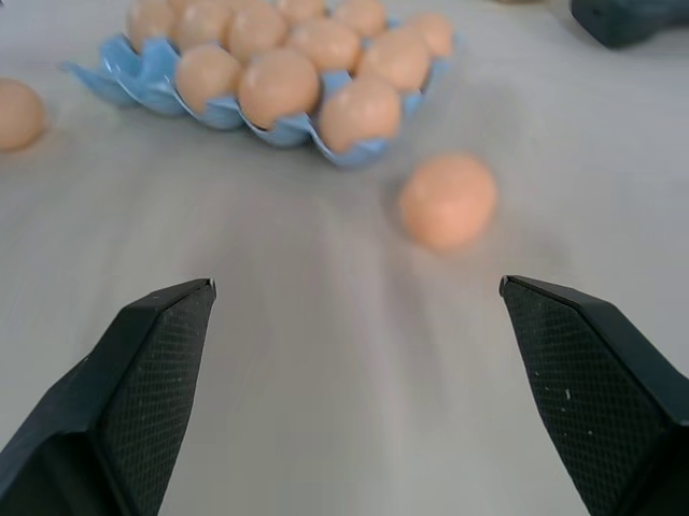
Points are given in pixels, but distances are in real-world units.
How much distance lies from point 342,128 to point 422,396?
142 mm

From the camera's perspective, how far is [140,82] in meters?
0.280

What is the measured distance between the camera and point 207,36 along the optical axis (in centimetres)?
28.9

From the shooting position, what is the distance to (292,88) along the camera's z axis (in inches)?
9.52

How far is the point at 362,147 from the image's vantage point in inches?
8.90

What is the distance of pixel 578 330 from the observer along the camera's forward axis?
0.237ft

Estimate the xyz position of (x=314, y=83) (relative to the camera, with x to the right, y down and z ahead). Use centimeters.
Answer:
(-1.3, -10.3, 24.9)

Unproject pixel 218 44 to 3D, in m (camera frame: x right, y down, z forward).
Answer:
(-0.082, -0.147, 0.291)

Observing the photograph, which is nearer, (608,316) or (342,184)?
(608,316)

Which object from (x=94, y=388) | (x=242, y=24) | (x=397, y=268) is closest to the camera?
(x=94, y=388)

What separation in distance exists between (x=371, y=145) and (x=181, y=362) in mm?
174

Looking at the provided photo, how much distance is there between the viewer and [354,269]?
20.1 cm

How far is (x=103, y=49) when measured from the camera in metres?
0.291

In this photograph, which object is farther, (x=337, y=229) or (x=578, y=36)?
(x=578, y=36)

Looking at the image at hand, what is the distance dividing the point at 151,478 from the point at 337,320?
120 millimetres

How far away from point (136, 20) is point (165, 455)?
326mm

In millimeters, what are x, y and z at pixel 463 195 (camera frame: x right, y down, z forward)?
(58, -29, 195)

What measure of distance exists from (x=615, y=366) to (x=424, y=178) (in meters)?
0.151

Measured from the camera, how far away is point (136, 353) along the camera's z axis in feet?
0.212

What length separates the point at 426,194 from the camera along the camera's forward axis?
7.88 inches

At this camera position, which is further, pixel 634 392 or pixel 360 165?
pixel 360 165

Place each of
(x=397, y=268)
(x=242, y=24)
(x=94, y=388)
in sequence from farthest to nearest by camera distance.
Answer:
(x=242, y=24) > (x=397, y=268) > (x=94, y=388)

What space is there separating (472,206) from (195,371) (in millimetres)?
146
